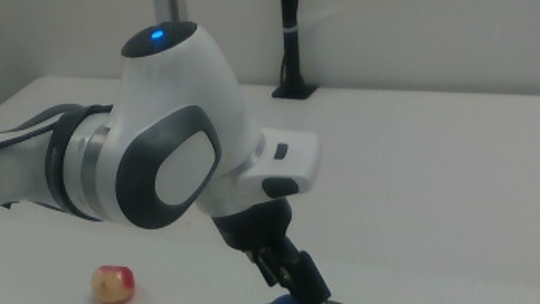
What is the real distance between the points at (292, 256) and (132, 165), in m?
0.22
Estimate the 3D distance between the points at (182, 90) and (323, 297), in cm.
26.2
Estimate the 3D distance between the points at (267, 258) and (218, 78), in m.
0.21
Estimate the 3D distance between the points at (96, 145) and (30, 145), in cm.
7.8
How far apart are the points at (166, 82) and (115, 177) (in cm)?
9.1
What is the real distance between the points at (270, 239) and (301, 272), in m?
0.04
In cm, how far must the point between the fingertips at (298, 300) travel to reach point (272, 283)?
4.4
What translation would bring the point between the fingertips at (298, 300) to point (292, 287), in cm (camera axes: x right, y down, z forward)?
-1.7, -1.3, -7.2
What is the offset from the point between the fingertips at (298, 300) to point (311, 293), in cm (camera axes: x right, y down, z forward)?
0.0, -0.7, -7.9
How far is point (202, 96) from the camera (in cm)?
79.9
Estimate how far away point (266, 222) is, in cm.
89.7
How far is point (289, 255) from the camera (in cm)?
91.3
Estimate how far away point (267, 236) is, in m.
0.91
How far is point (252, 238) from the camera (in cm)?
90.5
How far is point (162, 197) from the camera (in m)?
0.78
